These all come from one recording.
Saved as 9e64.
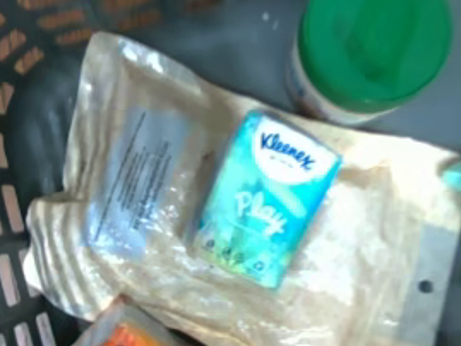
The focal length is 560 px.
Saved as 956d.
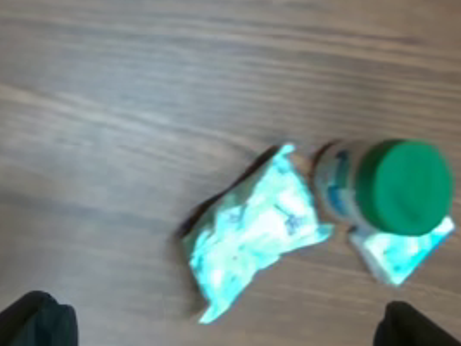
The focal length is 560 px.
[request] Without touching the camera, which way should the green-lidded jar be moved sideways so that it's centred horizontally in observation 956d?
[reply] left
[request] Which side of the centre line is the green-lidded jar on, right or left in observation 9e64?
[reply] right
